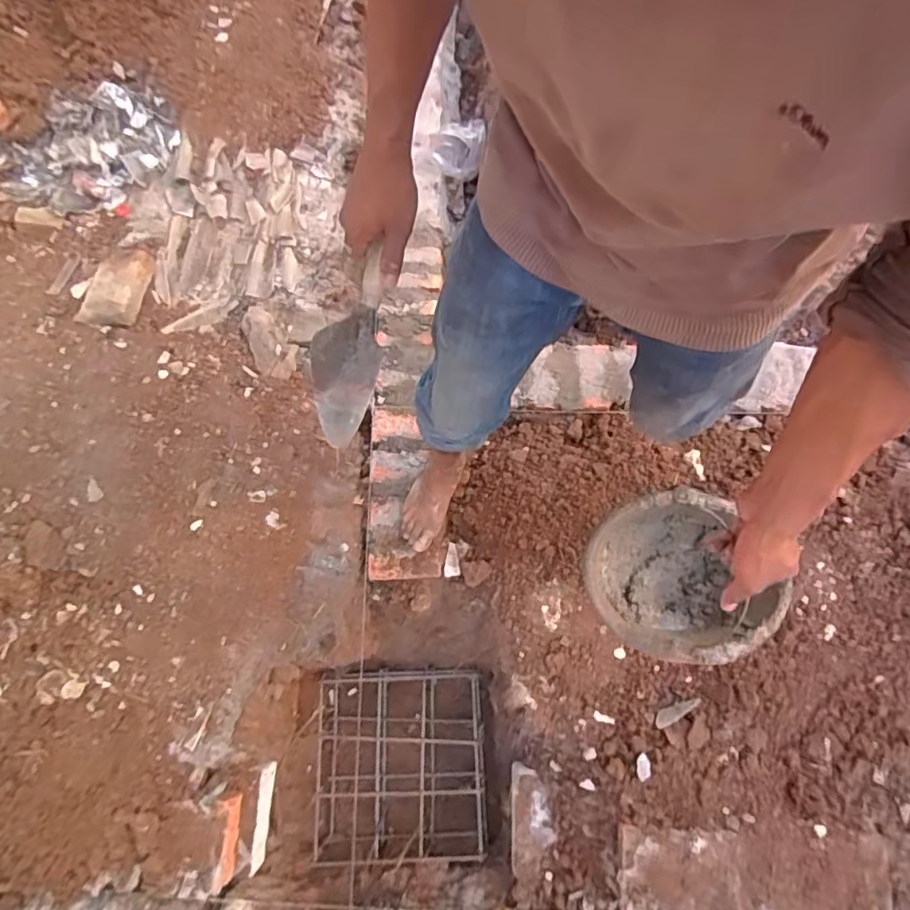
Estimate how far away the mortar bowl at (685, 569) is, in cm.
81.2
